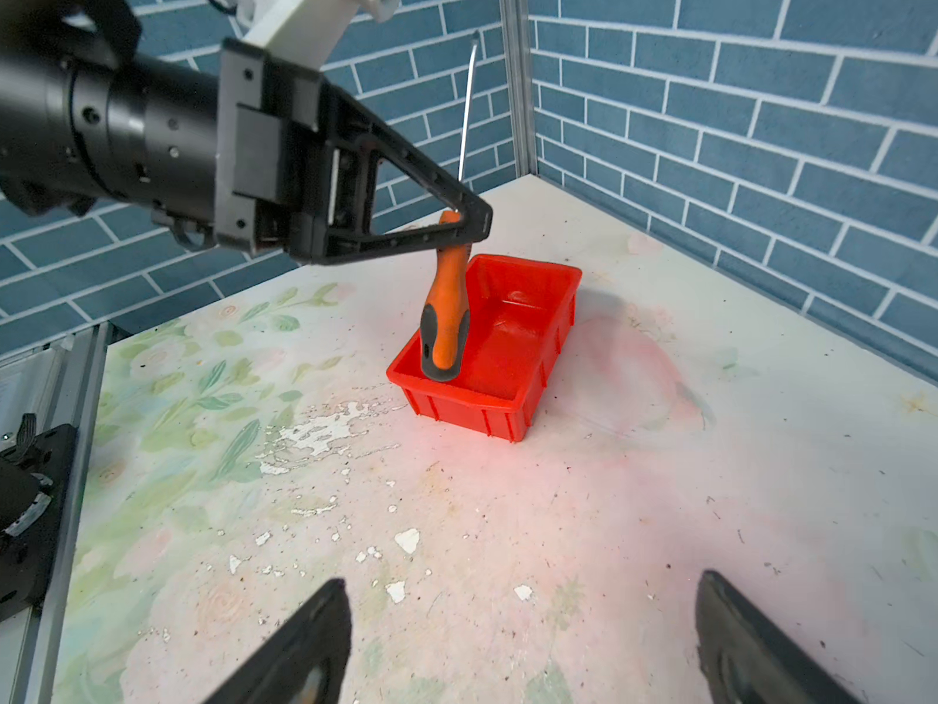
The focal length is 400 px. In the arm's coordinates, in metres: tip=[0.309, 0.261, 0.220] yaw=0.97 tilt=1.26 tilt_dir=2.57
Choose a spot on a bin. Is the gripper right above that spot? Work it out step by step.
Bin: pixel (468, 411)
Where the gripper would land: below the image
Error right in the image ≈ -0.056 m
Error up in the image ≈ 0.199 m
Image right, in the arm's axes = (cos(yaw), sin(yaw)) = (cos(0.97), sin(0.97)) = (0.565, 0.825)
Image up, in the arm's axes = (-sin(yaw), cos(yaw)) = (-0.825, 0.565)
Move = error right × image right + error up × image up = -0.056 × (0.565, 0.825) + 0.199 × (-0.825, 0.565) = (-0.196, 0.066) m
New position = tip + move = (0.309, 0.261) + (-0.196, 0.066) = (0.113, 0.327) m
Length of the move = √((-0.196)² + 0.066²) = 0.207 m
Lined up (within 0.02 m)? 0.207 ≥ 0.02, so no
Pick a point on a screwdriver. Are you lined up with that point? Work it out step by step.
Screwdriver: pixel (444, 317)
Where the gripper would land: below the image
Error right in the image ≈ -0.038 m
Error up in the image ≈ 0.137 m
Image right, in the arm's axes = (cos(yaw), sin(yaw)) = (cos(0.97), sin(0.97)) = (0.565, 0.825)
Image up, in the arm's axes = (-sin(yaw), cos(yaw)) = (-0.825, 0.565)
Move = error right × image right + error up × image up = -0.038 × (0.565, 0.825) + 0.137 × (-0.825, 0.565) = (-0.134, 0.046) m
New position = tip + move = (0.309, 0.261) + (-0.134, 0.046) = (0.175, 0.307) m
Length of the move = √((-0.134)² + 0.046²) = 0.142 m
Lined up (within 0.02 m)? 0.142 ≥ 0.02, so no
